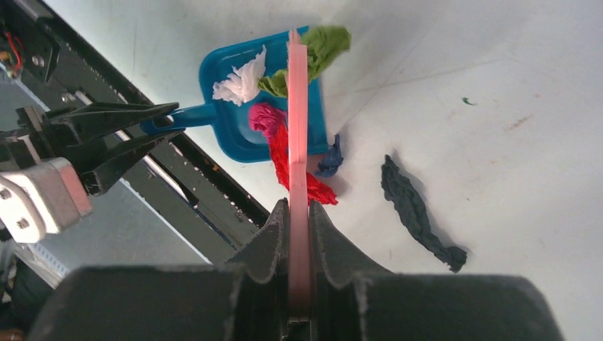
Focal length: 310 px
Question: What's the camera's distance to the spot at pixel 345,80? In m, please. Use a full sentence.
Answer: The distance from the camera to the spot at pixel 345,80 is 0.301 m.

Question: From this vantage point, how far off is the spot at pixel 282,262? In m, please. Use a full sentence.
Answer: The z-distance from the camera to the spot at pixel 282,262 is 0.079 m.

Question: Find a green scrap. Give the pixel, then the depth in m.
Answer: 323,42, 0.267 m

